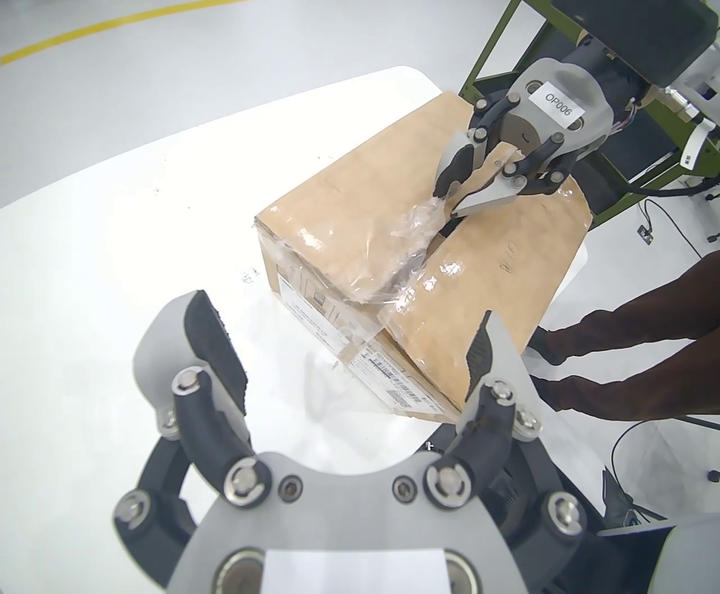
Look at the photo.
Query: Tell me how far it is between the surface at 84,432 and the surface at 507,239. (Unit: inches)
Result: 19.5 in
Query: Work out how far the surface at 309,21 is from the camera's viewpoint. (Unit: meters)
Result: 1.824 m
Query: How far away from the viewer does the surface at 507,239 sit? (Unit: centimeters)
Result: 25.9 cm
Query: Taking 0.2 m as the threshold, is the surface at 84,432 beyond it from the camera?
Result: Yes
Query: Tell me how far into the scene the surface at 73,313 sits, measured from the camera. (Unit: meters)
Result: 0.313 m
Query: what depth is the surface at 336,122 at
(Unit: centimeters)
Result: 50.1 cm
